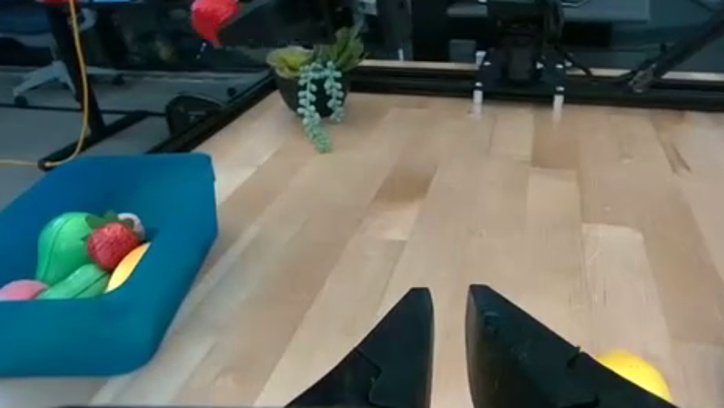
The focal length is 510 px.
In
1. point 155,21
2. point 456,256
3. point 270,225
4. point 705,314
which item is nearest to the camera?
point 705,314

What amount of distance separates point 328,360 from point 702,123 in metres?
0.550

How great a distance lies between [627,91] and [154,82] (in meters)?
3.692

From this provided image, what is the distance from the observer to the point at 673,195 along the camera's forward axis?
17.76 inches

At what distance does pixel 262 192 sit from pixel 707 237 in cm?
39.4

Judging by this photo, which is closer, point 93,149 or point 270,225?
point 270,225

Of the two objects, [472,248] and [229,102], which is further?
[229,102]

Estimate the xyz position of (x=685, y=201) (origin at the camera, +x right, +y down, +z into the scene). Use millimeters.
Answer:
(293, -2, 439)

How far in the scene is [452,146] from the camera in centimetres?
57.1

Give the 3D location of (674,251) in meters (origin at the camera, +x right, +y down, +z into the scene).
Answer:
(0.243, 0.037, 0.376)

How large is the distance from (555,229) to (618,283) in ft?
0.248

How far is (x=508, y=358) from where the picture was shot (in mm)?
72

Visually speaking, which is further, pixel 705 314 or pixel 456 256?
pixel 456 256

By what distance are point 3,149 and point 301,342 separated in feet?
10.327

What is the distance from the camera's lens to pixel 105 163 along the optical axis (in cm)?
43.5

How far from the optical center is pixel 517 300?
34.3cm

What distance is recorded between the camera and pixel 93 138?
2849 millimetres

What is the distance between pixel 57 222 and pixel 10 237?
30 mm

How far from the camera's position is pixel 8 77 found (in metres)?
3.914

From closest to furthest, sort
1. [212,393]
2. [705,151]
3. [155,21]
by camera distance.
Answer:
[212,393], [705,151], [155,21]

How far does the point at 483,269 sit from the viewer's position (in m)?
0.376

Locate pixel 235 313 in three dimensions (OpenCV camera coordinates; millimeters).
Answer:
(-86, 75, 352)

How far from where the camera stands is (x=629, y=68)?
641 millimetres
